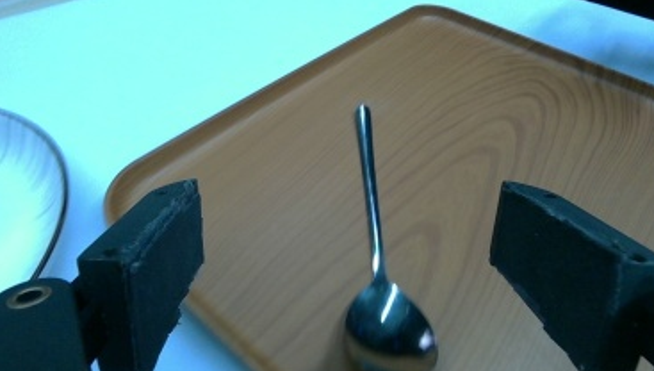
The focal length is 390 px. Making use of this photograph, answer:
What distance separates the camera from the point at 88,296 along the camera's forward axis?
6.3cm

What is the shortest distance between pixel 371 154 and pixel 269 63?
137 mm

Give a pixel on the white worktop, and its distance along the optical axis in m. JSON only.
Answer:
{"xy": [204, 45], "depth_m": 0.335}

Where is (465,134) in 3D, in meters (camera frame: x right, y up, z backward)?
(0.098, 0.036, -0.277)

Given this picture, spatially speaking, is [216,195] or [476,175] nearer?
[216,195]

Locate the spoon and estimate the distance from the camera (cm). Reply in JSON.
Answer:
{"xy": [378, 266], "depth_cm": 19.4}

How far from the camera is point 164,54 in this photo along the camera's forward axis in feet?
1.046

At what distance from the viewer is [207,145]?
240 millimetres

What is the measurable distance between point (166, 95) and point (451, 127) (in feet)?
0.688

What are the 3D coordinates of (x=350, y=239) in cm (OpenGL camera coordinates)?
(1.2, -2.8, -20.3)

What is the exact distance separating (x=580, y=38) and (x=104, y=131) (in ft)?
1.560

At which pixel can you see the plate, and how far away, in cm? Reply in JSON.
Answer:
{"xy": [16, 223], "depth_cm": 17.7}

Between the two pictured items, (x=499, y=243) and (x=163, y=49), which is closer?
(x=499, y=243)

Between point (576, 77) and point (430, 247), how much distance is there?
0.866 feet

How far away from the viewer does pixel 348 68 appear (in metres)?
0.323

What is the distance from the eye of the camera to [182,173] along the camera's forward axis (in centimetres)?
22.2

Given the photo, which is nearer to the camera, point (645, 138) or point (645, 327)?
point (645, 327)

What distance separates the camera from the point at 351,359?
0.160m

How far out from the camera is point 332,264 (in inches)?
7.55

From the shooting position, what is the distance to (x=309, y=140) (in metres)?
0.255
